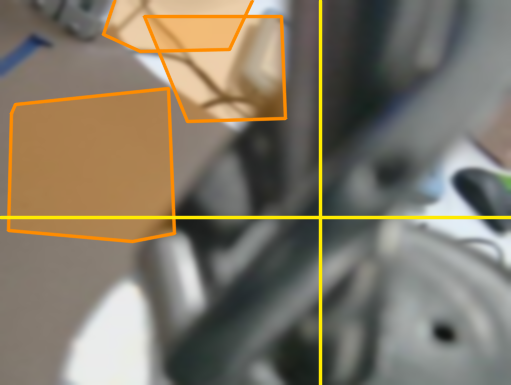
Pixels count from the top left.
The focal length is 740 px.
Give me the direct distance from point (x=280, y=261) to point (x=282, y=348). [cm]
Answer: 2.3
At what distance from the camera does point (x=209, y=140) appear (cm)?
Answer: 59.5
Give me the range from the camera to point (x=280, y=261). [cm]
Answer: 13.5
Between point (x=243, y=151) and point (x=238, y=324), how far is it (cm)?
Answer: 3.9
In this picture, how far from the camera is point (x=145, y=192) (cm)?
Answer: 50.7
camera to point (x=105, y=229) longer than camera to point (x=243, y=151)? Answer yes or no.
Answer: yes
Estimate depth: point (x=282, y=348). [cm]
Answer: 14.8
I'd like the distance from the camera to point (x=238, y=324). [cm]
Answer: 14.0
